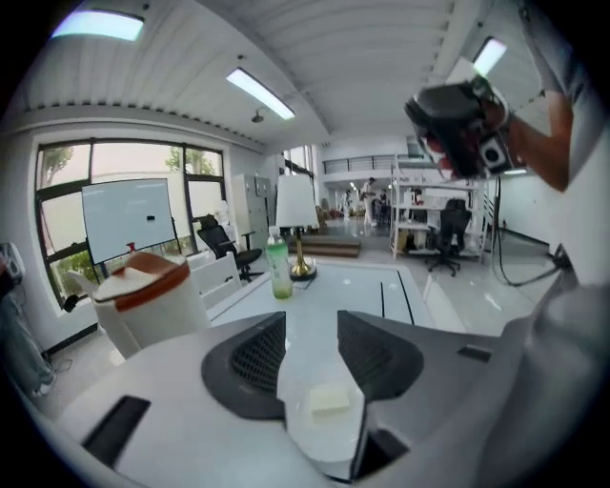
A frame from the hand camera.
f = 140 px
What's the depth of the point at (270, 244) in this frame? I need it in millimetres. That's 385 millimetres.
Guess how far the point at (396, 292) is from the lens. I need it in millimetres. The depth is 400 millimetres.
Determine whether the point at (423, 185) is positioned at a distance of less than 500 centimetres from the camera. Yes
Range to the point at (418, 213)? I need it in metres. Somewhere near 2.805 metres.
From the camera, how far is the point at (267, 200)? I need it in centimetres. Close to 343.5 centimetres.
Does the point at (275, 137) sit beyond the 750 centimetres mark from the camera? No
